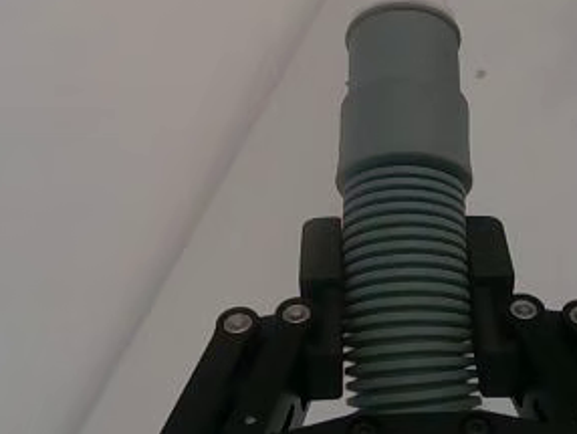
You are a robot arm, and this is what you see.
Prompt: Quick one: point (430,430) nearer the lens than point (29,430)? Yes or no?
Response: yes

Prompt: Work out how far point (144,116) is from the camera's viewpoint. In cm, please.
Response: 58.3 centimeters

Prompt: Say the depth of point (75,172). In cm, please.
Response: 56.5 centimeters

